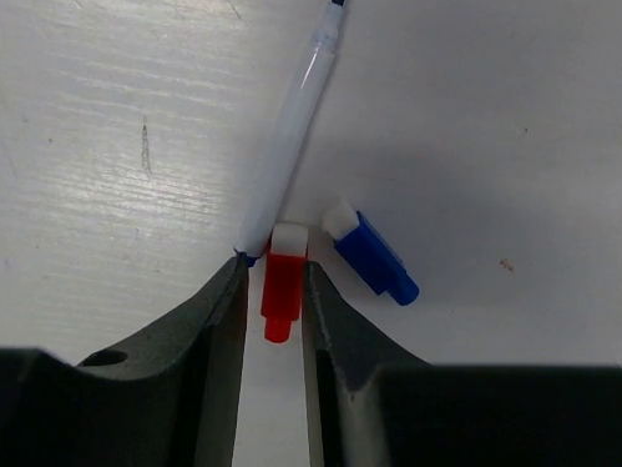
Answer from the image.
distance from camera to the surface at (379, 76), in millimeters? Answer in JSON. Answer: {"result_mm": 142}
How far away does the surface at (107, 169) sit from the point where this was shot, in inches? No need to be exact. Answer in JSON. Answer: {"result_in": 6}
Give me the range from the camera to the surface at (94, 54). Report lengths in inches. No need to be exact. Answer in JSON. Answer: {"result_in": 5}
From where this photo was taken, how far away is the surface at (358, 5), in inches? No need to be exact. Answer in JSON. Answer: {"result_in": 5}
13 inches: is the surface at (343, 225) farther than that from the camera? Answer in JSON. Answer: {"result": false}
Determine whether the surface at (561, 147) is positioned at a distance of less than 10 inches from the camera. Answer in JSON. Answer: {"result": true}
